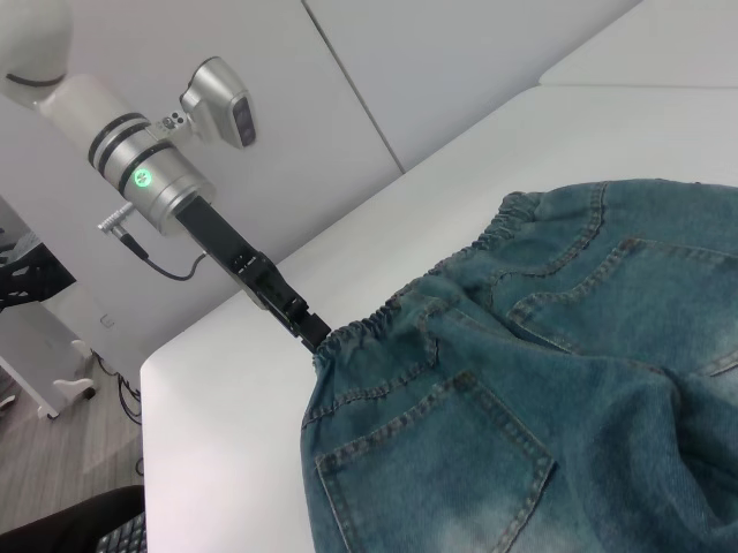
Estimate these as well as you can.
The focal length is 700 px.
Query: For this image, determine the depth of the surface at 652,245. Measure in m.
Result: about 0.438 m
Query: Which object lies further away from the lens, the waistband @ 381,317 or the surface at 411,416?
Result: the waistband @ 381,317
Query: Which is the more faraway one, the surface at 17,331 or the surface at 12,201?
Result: the surface at 17,331
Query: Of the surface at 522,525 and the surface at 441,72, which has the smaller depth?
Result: the surface at 522,525
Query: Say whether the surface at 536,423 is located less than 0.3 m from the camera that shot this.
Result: no
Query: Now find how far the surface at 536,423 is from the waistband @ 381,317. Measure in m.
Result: about 0.191 m
